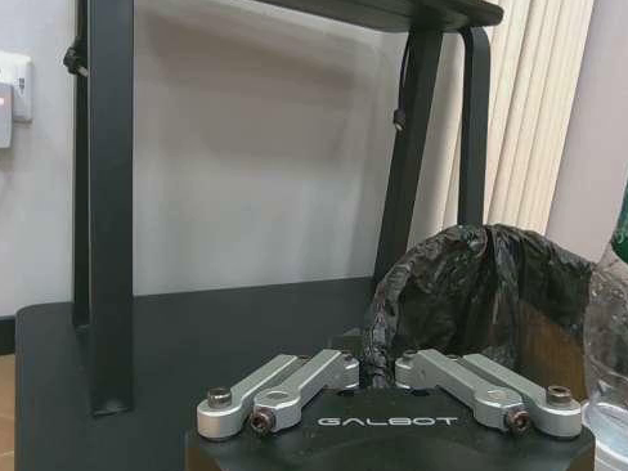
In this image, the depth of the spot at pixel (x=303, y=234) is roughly 988mm.
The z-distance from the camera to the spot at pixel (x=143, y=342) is 688mm.
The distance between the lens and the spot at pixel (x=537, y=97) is 994mm.
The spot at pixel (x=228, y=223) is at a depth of 900mm.
